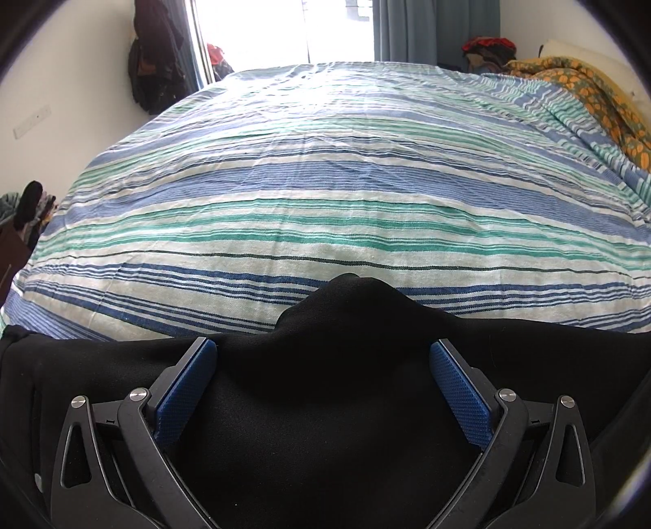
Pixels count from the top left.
Which is more close to camera, pixel (510, 322) or the striped bedsheet @ (325, 183)? Answer in JSON.
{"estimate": "pixel (510, 322)"}
Give the depth of the pants @ (325, 427) relative to the camera. Answer in cm. Answer in JSON.
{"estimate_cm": 8.5}
From the striped bedsheet @ (325, 183), how far is the pants @ (325, 427) in cm? Answer in JSON.
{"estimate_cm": 18.2}
What depth does the camera see pixel (115, 191) at in cm? Answer in JSON.
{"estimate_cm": 28.4}
Of pixel (152, 85) and pixel (439, 164), which one is farther from the camera? Answer in JSON.
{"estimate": "pixel (152, 85)"}
Find the distance between pixel (448, 298) and the camera. Answer in cm. Answer in JSON.
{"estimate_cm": 12.8}
Say how far pixel (439, 164) is from pixel (510, 322). Answer in cm. Answer in JSON.
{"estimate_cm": 18.9}
Is pixel (443, 344) less than 24 cm away from where the picture was taken? Answer in JSON.
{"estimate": true}
